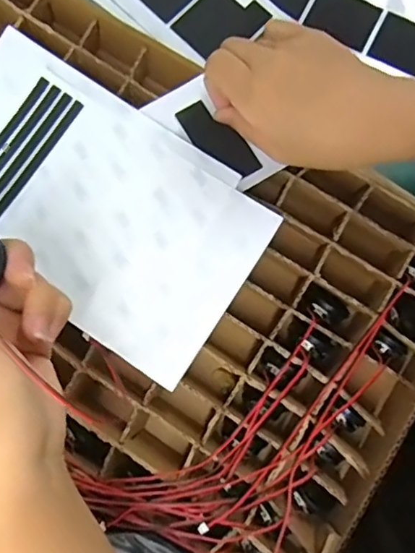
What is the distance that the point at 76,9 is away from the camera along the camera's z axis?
37.4cm

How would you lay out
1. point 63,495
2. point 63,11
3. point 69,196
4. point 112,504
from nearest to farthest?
point 63,495 → point 112,504 → point 69,196 → point 63,11

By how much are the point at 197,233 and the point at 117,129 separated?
8.5 cm

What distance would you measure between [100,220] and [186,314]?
0.260 ft

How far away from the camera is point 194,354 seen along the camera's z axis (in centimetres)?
33.2

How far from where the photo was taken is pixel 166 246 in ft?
1.126

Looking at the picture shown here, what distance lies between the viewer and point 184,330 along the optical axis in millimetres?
335

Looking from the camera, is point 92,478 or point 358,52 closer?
point 92,478

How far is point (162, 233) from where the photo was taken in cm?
34.4

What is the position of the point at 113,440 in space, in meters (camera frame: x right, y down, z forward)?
(-0.055, 0.095, 0.324)

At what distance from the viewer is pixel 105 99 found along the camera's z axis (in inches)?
13.91

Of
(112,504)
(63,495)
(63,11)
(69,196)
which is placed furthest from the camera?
(63,11)

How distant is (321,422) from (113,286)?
0.482ft

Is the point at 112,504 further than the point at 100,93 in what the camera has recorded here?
No

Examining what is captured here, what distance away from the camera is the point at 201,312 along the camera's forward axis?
1.106ft

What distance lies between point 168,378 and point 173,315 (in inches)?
1.47

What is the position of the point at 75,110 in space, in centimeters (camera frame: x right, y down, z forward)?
(-8.5, -10.7, 35.3)

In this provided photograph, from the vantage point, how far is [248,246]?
33.9 cm

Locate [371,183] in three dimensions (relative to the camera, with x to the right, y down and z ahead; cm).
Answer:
(10.3, -5.9, 35.0)

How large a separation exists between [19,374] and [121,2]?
0.317 meters

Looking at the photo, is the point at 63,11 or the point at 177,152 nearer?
the point at 177,152

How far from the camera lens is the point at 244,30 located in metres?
0.416

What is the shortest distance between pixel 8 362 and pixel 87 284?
0.405 feet
